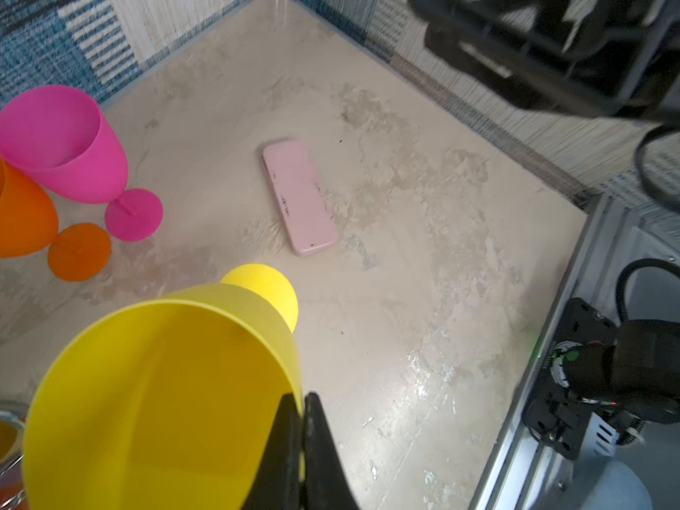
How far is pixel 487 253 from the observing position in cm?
48.1

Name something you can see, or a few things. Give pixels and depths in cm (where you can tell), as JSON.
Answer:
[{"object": "yellow wine glass", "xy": [173, 397]}, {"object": "pink case", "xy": [300, 198], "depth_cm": 39.3}, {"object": "pink glass", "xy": [62, 142]}]

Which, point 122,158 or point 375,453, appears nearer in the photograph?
point 122,158

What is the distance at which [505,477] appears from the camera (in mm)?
391

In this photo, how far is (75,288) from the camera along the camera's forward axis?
31.6cm

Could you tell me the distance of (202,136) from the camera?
415 mm

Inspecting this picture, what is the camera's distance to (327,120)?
47.8 cm

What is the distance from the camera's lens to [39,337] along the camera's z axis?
0.293m

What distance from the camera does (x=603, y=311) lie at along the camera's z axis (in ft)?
1.624

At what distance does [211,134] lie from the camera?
42.0 centimetres

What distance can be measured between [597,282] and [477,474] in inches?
13.38

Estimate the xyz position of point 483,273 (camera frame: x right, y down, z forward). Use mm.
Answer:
(212, 25, 468)

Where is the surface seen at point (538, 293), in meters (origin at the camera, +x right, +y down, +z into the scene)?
(0.296, 0.054, 0.482)

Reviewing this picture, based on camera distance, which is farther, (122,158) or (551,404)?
(551,404)

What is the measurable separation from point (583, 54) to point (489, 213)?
1.415 feet

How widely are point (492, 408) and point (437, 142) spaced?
15.36 inches

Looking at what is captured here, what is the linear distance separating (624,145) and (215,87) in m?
0.651

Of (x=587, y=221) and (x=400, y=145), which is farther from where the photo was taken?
(x=587, y=221)
